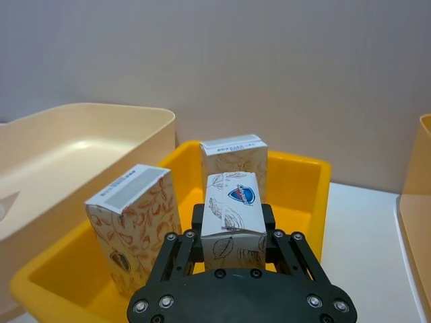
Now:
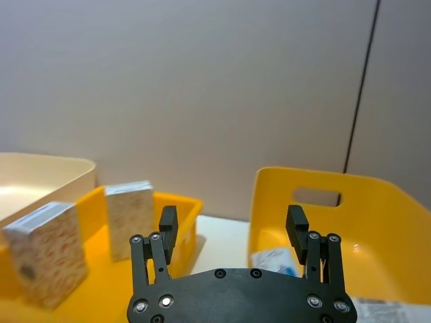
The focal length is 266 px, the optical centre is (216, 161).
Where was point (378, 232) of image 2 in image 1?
out of view
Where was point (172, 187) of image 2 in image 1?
[270, 142]
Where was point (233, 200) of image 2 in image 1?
[356, 160]
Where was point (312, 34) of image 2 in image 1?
out of view
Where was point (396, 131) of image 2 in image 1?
out of view
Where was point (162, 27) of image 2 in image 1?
out of view
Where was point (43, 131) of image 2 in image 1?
[114, 76]
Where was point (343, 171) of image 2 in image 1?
out of view
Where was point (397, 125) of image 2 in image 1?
out of view
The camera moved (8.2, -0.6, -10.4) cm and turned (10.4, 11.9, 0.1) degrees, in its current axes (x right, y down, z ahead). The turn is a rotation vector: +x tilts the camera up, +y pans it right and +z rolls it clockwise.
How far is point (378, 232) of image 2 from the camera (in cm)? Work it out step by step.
Match in image 1: out of view, so can't triangulate
Depth by eye ≈ 39.2 cm
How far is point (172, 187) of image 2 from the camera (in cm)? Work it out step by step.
Match in image 1: (270, 142)
Lens distortion: small
Without the rotation = (270, 142) rotated by (-10.4, -11.9, -0.1) degrees = (214, 190)
Parallax in x = 214 - 172 = 42 px
Pixels from centre = 214 - 216 = -2 px
Depth = (focal length * move right - pixels from centre * move ahead) / parallax = (266 * 8.2 - (-2) * (-10.4)) / 42 = (2181.2 - 20.8) / 42 = 2160.4 / 42 = 51.4 cm
